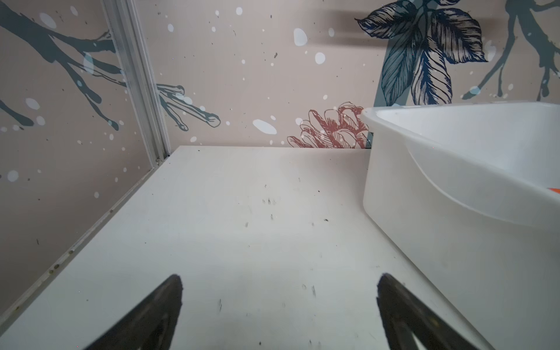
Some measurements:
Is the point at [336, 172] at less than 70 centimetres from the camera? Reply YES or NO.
YES
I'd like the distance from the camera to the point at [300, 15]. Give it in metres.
approx. 0.414 metres
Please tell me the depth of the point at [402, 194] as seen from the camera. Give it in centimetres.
approx. 22.9 centimetres
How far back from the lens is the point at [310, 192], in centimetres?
approx. 36.3 centimetres
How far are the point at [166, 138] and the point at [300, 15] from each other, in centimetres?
approx. 41.6 centimetres
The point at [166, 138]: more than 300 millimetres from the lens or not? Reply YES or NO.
YES
